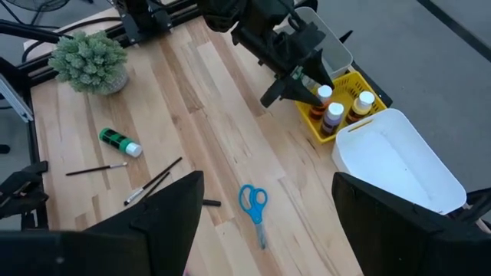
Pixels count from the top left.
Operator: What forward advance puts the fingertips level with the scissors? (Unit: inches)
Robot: 12.2 in
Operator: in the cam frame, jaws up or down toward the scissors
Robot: down
